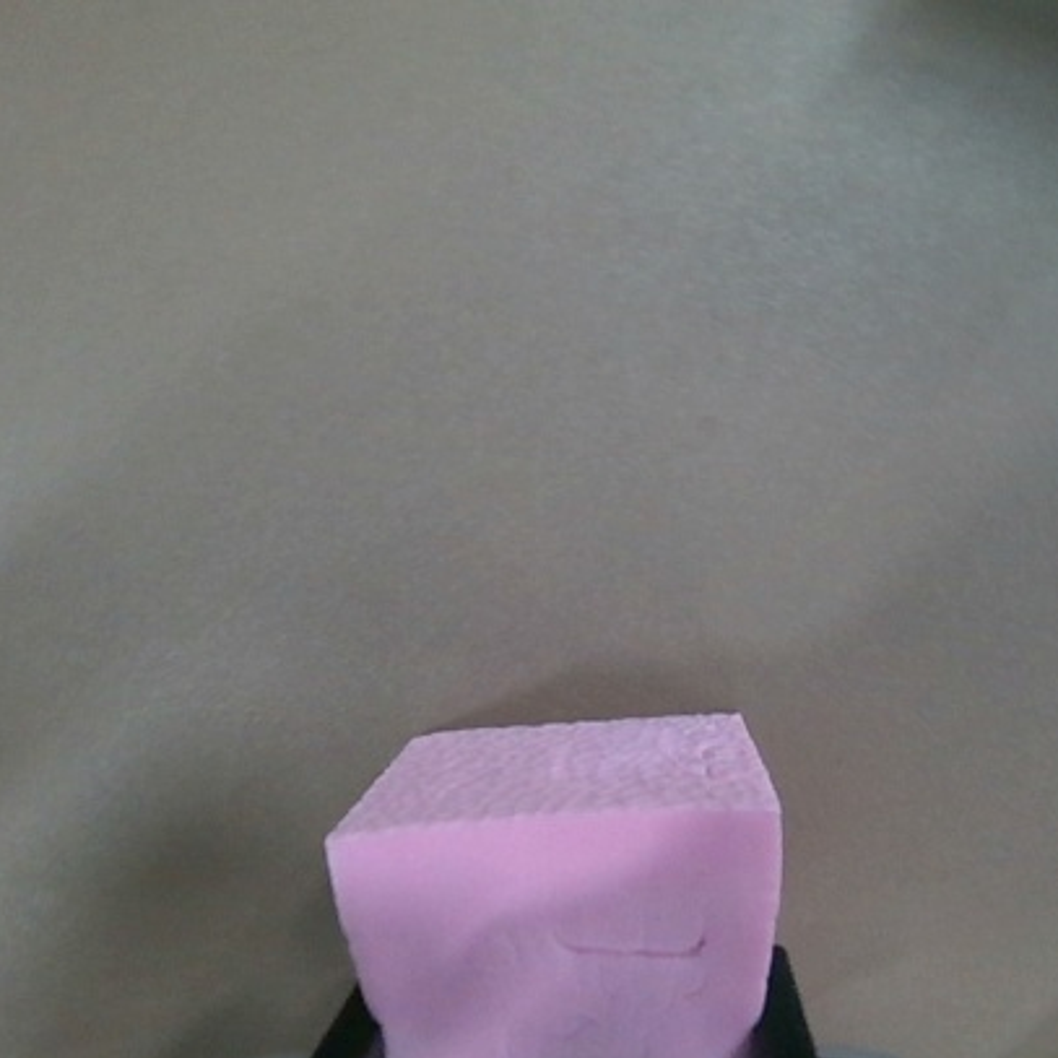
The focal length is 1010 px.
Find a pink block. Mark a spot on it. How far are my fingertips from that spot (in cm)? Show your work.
Where the fingertips would meet: at (579, 994), depth ≈ 16.4 cm
Pink block: at (554, 895), depth ≈ 12.7 cm
Forward = object depth − fingertip depth = 12.7 − 16.4 = -3.7 cm
Right of the fingertips ≈ -0.1 cm
Down from the fingertips ≈ -2.6 cm
Straight-line distance = √(forward² + right² + down²) = √((-3.7)² + (-0.1)² + (-2.6)²) = 4.5 cm
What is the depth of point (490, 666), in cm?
18.4
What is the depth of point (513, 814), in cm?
12.7
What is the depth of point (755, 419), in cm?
17.8
